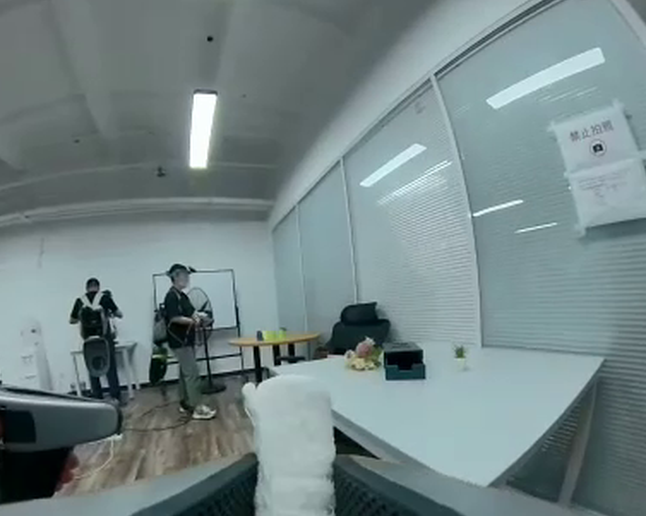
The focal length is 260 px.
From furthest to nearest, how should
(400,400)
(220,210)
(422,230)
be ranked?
1. (220,210)
2. (422,230)
3. (400,400)

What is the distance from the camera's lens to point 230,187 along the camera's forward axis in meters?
4.37

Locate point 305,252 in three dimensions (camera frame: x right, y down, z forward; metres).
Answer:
(-0.209, -0.068, 3.256)

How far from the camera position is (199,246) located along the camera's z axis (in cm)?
402.6

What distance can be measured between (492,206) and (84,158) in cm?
500.9

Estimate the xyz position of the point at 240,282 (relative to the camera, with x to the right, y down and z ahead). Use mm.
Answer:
(-1352, 363, 4158)

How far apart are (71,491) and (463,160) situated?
10.503 feet

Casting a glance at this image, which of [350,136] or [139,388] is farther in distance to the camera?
[139,388]

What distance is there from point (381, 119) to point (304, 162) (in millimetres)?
1421

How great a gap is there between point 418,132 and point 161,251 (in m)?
3.83

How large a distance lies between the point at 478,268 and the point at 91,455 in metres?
3.13

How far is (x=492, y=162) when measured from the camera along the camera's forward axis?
1.28m

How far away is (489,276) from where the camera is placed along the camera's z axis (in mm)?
1265

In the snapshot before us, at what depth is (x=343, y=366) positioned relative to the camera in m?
1.06

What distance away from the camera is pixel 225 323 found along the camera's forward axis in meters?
3.80

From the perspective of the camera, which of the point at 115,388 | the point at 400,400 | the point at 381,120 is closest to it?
the point at 400,400

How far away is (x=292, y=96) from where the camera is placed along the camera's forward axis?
318.4 cm

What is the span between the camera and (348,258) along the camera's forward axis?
7.949ft

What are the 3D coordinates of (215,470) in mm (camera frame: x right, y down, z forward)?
(-37, 72, 65)

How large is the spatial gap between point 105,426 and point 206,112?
110.99 inches

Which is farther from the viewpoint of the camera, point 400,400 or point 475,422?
point 400,400

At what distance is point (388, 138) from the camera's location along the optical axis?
6.544ft

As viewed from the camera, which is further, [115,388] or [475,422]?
[115,388]
